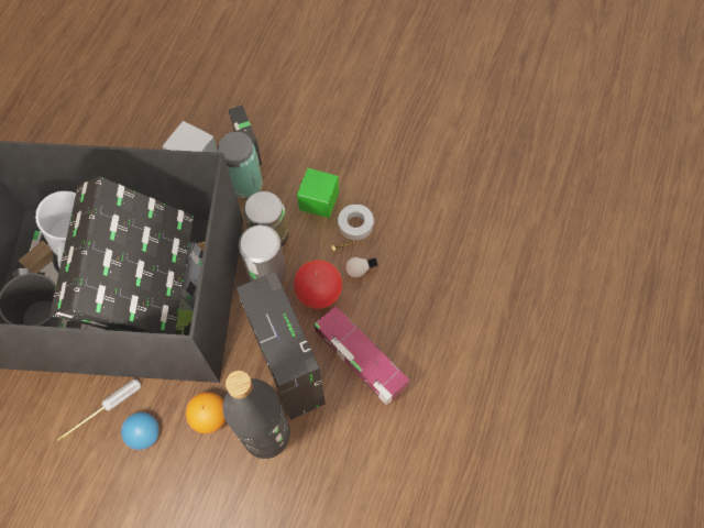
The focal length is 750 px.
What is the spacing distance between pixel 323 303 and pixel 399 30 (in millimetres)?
633

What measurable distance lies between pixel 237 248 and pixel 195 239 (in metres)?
0.084

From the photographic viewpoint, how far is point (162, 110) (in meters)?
1.441

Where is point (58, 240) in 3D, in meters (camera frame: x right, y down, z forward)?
(-0.463, -0.037, 1.180)

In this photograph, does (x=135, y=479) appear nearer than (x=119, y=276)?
No

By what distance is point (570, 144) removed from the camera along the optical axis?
4.595ft

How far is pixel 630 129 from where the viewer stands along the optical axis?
1414 millimetres

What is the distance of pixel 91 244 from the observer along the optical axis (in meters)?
1.031

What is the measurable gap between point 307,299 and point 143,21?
0.733 meters

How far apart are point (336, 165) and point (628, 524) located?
0.773 m

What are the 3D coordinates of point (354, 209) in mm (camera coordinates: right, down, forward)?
(5, -97, 1325)

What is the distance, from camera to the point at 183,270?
44.92 inches

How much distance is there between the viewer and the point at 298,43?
1.507 meters

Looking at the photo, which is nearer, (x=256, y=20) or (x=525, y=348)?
(x=525, y=348)

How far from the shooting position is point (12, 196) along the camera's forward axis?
1298 millimetres

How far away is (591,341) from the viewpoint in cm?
123.9

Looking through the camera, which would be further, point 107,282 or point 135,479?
point 135,479

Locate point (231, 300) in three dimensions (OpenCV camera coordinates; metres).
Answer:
(-0.206, 0.063, 1.274)

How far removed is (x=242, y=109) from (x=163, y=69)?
0.812 feet

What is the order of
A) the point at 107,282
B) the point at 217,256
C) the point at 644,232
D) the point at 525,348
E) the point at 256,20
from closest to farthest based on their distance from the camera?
the point at 107,282
the point at 217,256
the point at 525,348
the point at 644,232
the point at 256,20

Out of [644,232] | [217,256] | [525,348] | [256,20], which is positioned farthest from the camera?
[256,20]

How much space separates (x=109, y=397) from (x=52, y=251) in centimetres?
28.7

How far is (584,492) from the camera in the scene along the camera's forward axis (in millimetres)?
1139
